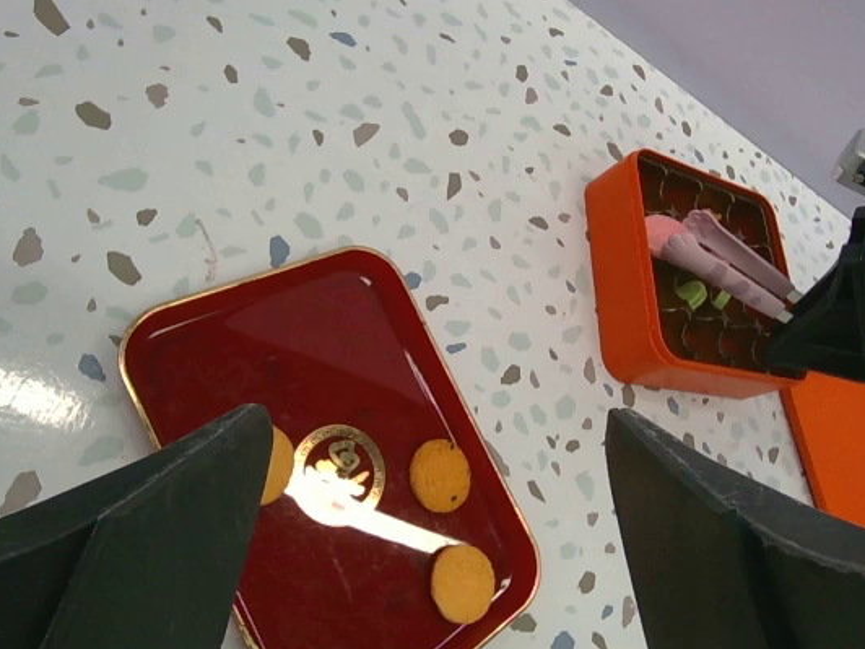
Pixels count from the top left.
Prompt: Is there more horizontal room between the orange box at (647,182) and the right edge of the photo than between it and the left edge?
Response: no

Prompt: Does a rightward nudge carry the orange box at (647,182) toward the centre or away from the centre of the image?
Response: away from the centre

